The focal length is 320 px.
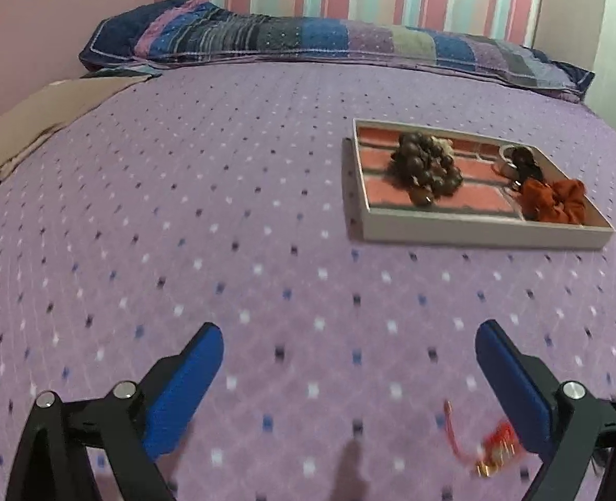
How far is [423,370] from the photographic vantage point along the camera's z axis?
198 millimetres

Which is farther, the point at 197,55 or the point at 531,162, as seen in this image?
the point at 197,55

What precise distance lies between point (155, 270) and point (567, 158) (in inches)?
29.11

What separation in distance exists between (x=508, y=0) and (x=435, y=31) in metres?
0.59

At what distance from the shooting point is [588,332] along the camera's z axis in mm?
200

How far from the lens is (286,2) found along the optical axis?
1332 millimetres

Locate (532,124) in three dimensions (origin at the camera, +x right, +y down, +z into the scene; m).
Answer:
(0.560, -0.316, 0.624)

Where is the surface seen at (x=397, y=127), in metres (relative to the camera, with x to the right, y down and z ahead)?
(0.132, -0.185, 0.448)

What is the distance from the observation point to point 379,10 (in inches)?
52.10

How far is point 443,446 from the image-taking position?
15.7 cm

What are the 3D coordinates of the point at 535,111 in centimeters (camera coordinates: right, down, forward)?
(67.0, -41.1, 71.9)

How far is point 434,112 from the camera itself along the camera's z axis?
0.59 m

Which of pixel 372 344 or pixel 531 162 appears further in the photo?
pixel 531 162

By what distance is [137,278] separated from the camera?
0.25 meters

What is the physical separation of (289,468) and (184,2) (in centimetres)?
181.2

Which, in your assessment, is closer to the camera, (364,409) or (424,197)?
(364,409)

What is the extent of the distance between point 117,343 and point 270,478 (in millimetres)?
143

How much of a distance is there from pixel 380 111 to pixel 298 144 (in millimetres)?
226

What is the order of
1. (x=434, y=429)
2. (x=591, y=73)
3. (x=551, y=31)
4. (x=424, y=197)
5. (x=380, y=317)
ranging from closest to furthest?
(x=434, y=429), (x=380, y=317), (x=424, y=197), (x=591, y=73), (x=551, y=31)

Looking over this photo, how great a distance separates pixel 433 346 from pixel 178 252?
227mm

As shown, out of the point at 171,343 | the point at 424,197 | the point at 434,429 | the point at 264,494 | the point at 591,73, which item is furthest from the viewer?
the point at 591,73

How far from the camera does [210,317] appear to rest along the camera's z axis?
22.8 cm

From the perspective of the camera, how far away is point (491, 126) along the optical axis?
563mm
